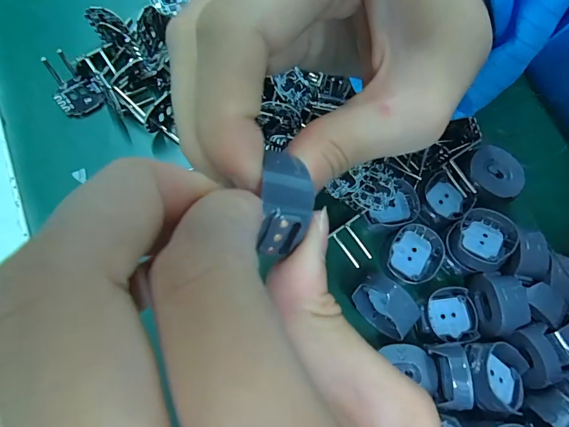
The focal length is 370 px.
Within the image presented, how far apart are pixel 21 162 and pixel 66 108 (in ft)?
0.114

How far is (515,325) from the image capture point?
0.520 ft

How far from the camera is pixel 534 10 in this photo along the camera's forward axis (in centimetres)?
12.5

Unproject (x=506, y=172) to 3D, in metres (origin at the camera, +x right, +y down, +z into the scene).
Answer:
(0.111, -0.020, 0.185)

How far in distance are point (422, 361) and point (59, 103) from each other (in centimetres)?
21.3

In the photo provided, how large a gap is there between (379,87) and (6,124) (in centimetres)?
18.1

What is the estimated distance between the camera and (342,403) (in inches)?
3.01

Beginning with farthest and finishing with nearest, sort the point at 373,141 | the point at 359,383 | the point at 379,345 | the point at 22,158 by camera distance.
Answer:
the point at 22,158, the point at 379,345, the point at 373,141, the point at 359,383

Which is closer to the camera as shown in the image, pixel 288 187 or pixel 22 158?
pixel 288 187

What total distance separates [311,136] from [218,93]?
0.036m

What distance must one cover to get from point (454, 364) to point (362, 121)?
10.8cm

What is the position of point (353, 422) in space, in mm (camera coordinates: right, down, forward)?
(14, 42, 74)

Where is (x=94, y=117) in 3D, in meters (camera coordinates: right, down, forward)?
(-0.098, -0.050, 0.192)

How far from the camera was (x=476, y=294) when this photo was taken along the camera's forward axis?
0.173 metres

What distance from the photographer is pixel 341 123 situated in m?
0.107

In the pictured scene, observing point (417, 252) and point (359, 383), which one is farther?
point (417, 252)

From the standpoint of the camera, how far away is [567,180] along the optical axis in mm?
217

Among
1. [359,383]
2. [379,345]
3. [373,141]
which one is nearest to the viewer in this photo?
[359,383]

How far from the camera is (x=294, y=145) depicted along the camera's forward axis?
10.6cm

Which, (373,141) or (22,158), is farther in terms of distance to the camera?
(22,158)

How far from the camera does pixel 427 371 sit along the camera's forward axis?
0.156 meters

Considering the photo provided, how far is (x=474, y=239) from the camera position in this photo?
0.574ft
